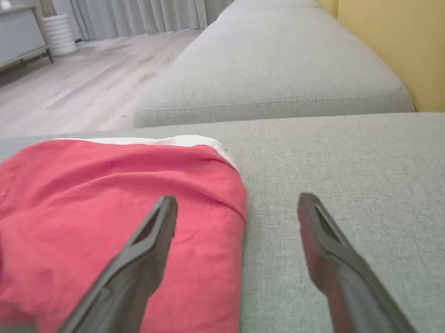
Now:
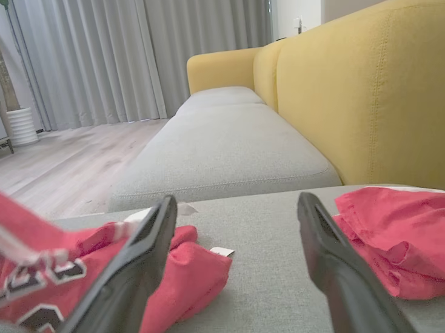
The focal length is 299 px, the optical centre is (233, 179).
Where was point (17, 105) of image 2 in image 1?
[53, 10]
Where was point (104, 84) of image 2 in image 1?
out of view
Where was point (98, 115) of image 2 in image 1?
[136, 23]
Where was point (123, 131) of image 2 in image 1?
[161, 42]
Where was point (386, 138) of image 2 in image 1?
out of view
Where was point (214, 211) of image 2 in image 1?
[250, 134]
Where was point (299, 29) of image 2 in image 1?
out of view
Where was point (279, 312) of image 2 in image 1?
hidden
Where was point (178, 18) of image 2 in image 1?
out of view
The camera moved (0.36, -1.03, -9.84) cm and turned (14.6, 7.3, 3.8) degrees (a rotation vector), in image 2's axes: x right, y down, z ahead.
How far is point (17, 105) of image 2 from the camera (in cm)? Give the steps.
In image 1: (53, 10)
Lens distortion: small
Without the rotation = (53, 10) rotated by (-14.6, -7.3, -3.8) degrees = (10, 102)
Disparity in x = 10 − 17 = -7 px, too small to triangulate
Estimated depth ≈ 304.5 cm
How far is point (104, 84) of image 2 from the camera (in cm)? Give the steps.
In image 1: out of view, so can't triangulate
Estimated depth ≈ 359.1 cm
